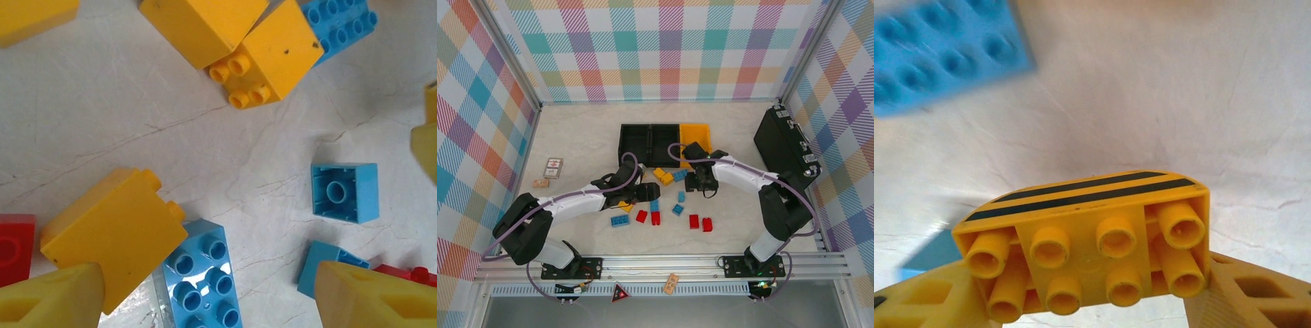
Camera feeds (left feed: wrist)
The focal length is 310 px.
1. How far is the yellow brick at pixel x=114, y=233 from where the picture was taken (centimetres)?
About 9.9 cm
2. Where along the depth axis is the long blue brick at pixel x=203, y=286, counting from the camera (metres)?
About 0.130 m
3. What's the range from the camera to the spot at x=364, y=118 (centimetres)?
About 21.8 cm
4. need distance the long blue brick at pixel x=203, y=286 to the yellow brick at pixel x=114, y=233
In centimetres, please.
About 5.2 cm
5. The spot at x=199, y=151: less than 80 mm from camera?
Nope
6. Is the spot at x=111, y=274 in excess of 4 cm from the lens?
Yep
